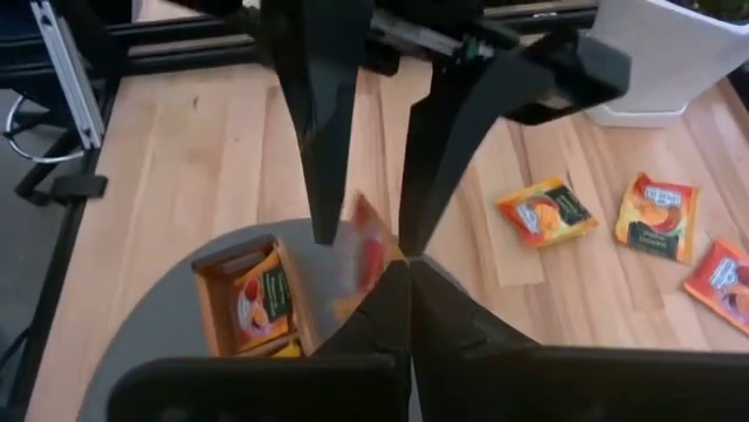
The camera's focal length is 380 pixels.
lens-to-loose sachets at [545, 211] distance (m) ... 0.36
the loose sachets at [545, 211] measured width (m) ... 0.07
